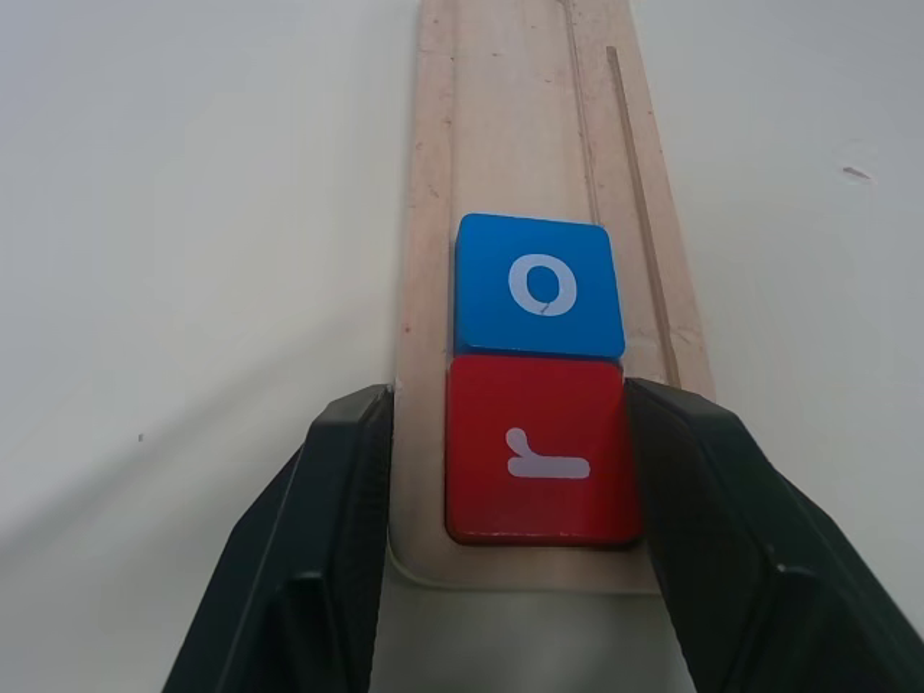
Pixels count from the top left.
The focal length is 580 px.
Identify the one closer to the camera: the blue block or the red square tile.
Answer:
the red square tile
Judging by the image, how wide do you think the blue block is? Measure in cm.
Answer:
3.3 cm
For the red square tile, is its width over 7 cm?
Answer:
no
